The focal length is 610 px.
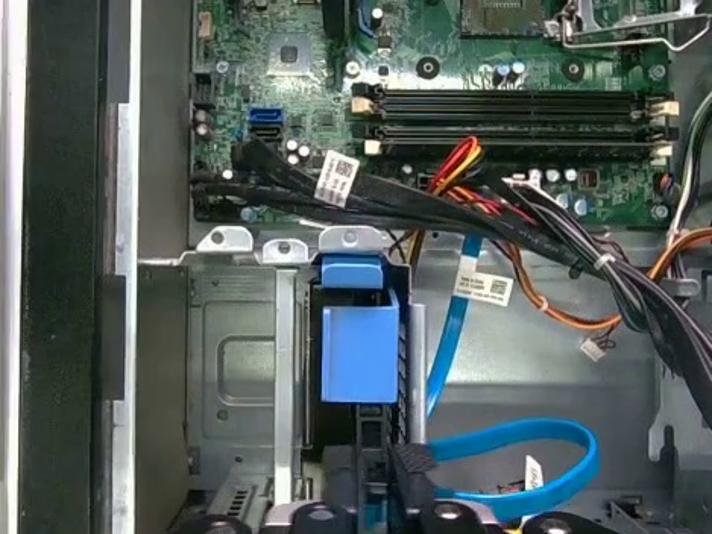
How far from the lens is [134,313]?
6.14 inches

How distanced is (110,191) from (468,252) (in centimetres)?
16.0

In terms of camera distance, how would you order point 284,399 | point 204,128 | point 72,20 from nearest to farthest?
point 72,20
point 284,399
point 204,128

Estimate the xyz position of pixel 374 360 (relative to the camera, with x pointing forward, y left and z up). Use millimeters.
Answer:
(167, -5, -26)

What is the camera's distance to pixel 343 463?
0.16 metres

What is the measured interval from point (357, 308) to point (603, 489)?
23.4cm

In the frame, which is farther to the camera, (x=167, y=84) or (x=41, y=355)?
(x=167, y=84)

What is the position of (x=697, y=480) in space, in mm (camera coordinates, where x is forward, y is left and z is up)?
(304, -168, -105)

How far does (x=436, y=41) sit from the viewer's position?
30.9 cm

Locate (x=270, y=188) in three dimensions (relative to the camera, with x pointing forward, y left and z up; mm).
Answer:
(251, 36, 33)

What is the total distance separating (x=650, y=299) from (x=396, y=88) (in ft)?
0.50

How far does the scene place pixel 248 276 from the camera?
1.046 feet

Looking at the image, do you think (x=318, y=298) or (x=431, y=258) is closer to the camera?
(x=318, y=298)

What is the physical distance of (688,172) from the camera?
1.009ft

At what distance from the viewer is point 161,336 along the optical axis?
10.30 inches

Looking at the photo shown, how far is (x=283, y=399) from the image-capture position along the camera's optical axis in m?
0.17

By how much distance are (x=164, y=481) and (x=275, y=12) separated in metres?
0.23

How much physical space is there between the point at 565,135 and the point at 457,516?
233 millimetres

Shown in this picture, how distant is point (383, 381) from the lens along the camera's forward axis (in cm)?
16.7

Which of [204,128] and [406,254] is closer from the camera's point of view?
[406,254]

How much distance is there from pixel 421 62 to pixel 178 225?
148 mm

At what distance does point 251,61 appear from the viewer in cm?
30.4

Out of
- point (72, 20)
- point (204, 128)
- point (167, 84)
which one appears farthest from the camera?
point (204, 128)
